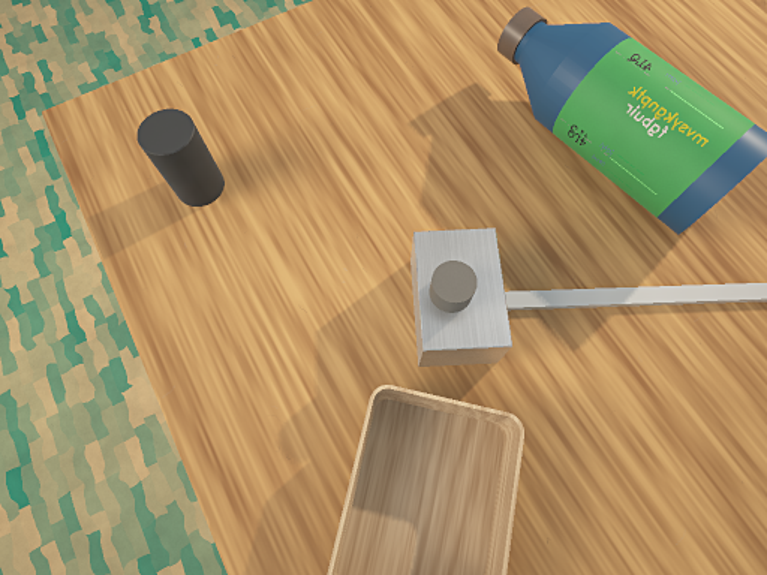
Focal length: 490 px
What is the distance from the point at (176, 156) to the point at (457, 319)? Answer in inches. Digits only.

6.6

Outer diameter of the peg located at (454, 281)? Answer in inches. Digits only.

0.8

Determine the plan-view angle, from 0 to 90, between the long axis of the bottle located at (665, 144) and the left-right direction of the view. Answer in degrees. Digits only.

49

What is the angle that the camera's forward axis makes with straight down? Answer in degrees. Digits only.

21

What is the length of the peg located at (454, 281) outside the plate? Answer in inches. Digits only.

0.6

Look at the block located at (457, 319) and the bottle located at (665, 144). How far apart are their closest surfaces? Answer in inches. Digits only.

3.2

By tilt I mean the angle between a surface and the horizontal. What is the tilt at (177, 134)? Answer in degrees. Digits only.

0

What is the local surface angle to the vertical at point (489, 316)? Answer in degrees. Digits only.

90

